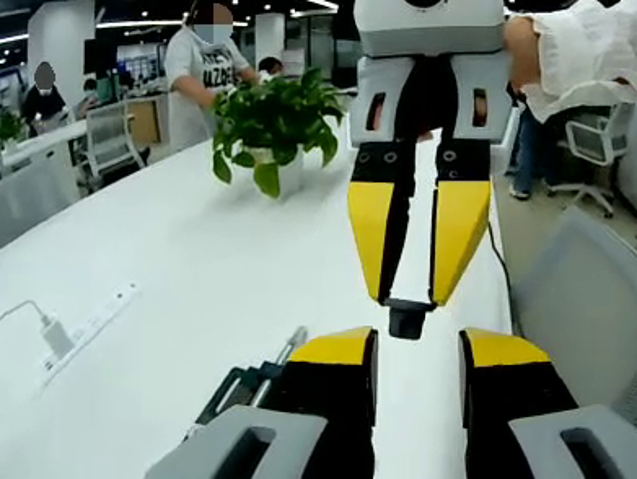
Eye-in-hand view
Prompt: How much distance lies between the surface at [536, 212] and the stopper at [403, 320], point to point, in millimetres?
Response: ~2450 millimetres

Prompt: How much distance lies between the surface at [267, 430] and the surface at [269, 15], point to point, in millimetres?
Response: ~6338 millimetres

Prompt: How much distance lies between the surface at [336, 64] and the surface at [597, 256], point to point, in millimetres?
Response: ~5573 millimetres

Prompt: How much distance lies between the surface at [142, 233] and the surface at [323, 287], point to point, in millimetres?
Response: ~469 millimetres

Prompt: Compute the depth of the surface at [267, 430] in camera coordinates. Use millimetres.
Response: ~65 millimetres

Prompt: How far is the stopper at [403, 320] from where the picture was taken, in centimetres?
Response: ~12.0 centimetres

